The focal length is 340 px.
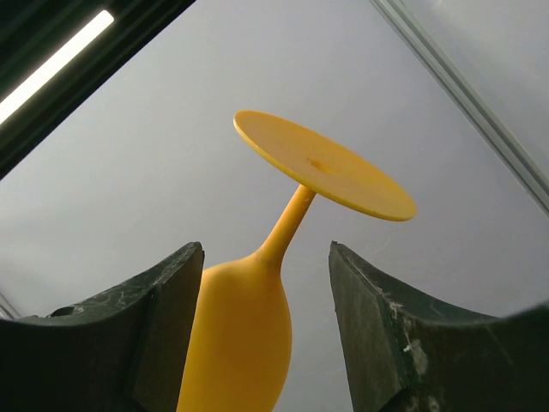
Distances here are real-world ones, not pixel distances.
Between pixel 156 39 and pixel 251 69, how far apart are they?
211 millimetres

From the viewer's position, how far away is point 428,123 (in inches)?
26.39

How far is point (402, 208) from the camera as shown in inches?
4.63

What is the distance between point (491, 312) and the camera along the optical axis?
68.1cm

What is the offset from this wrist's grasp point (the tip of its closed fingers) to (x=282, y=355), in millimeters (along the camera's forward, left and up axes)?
(4, -8, -49)

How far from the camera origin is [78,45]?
6.969 ft

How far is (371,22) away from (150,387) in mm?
753

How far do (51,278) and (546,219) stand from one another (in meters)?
1.05

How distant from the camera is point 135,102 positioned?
0.71 meters

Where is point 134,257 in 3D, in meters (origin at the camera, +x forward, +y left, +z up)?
(0.725, 0.293, -0.102)

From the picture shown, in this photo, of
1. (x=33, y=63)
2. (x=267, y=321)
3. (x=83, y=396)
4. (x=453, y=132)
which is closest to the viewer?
(x=83, y=396)

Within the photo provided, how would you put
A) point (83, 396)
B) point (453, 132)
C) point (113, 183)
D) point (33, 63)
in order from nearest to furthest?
point (83, 396)
point (453, 132)
point (113, 183)
point (33, 63)

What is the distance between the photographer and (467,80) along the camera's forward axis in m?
0.63

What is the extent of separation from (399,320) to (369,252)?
2.139ft

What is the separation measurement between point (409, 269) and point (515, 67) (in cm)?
39.5

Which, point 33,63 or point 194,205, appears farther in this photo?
point 33,63

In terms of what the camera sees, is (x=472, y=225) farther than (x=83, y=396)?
Yes

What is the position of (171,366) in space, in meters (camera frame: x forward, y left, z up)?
(0.101, 0.030, -0.047)

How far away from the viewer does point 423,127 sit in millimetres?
671

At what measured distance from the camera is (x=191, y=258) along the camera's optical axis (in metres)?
0.12

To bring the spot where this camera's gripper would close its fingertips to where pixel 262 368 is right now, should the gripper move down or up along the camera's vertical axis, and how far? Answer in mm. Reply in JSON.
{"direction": "down", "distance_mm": 51}

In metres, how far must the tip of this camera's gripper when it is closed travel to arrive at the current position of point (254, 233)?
0.55

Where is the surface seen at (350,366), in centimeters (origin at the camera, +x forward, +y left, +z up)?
(10.8, -2.6, -5.0)

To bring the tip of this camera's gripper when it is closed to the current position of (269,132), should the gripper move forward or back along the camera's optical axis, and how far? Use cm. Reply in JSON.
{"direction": "back", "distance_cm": 2.2}

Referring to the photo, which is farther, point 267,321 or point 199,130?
point 199,130

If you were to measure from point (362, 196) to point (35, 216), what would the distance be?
2.720ft

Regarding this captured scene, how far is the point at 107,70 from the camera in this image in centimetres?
239.5
